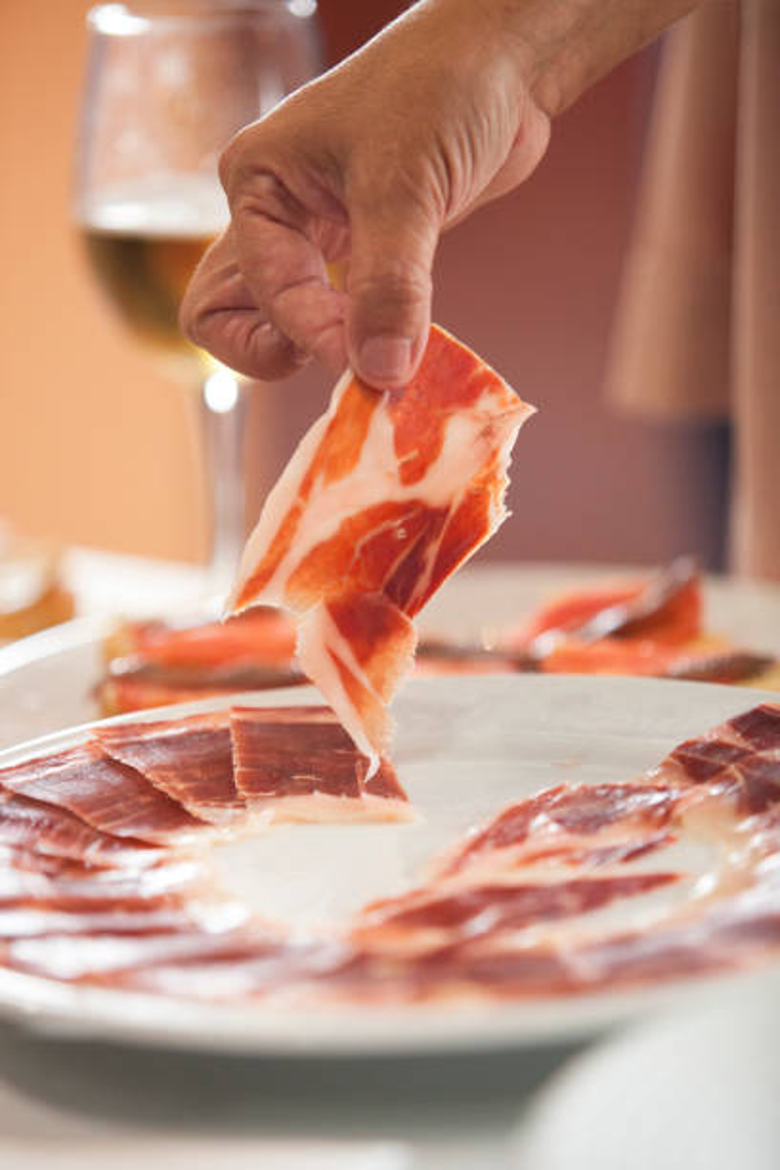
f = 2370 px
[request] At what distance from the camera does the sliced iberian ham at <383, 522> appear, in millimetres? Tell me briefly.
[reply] Close to 528 millimeters.
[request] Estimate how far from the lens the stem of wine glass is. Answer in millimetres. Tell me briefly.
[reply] It's about 825 millimeters away.
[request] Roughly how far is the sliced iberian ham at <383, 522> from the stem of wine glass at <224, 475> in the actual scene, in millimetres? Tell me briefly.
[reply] I'd say 303 millimeters.
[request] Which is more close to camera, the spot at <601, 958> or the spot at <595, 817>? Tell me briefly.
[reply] The nearer one is the spot at <601, 958>.
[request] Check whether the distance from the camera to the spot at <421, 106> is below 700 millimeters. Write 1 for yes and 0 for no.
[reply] 1
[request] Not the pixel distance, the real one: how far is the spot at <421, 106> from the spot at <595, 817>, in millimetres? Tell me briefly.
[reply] approx 162 millimeters
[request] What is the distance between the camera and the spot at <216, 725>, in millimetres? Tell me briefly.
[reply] Somewhere near 535 millimeters.
